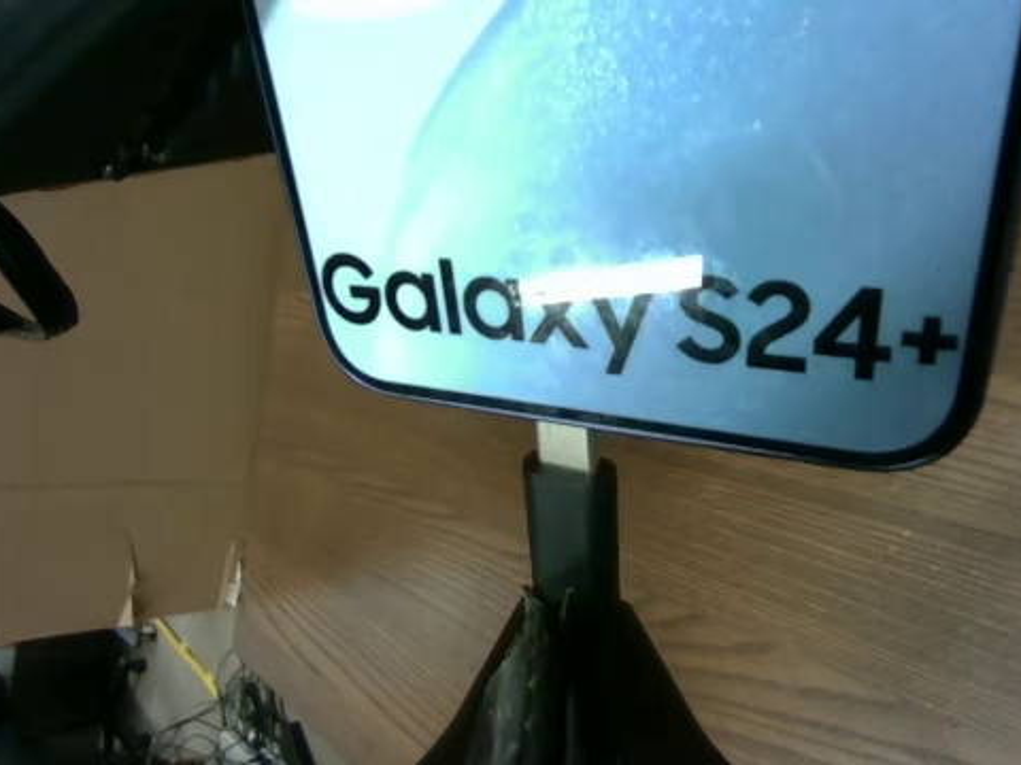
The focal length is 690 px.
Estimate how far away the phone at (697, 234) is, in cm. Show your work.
Actual size ≈ 7.4 cm
Opposite edges: (300, 234), (1015, 234)
Size in the image = 1015 - 300 = 715 px
Depth = focal length · actual size / size in the image = 690 · 7.4 / 715 = 7.1 cm
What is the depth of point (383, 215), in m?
0.076
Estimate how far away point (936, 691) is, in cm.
32.3
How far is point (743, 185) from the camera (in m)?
0.063
